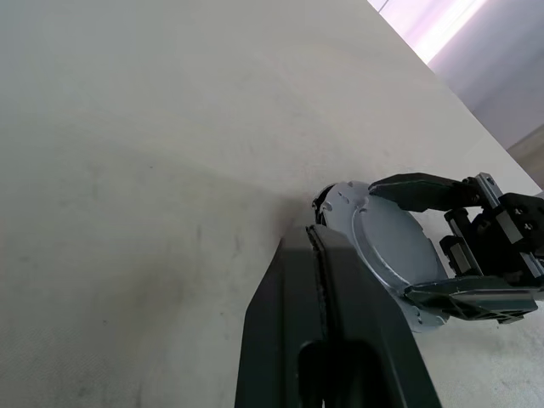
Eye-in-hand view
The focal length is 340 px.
1. The point at (398,254) is how far from the camera?
Approximately 6.8 inches.
2. Check if the point at (284,202) is closer to camera than the point at (10,248). Write 1 for yes and 0 for no.
0
3. Is the point at (180,243) or is the point at (537,207) the farther one from the camera?
The point at (537,207).
4. What distance separates the point at (218,206) from the camera?
Approximately 7.6 inches.
5. Quick one: depth of the point at (414,246)?
Approximately 7.4 inches.
